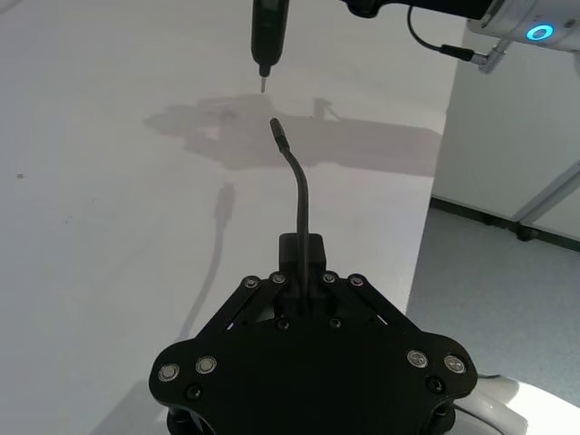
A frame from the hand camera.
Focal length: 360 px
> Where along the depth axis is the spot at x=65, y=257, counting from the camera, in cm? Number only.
32.4
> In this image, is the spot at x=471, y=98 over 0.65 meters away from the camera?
Yes.
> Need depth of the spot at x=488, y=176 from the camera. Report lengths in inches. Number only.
43.1
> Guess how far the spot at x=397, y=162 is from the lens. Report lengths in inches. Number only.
15.2
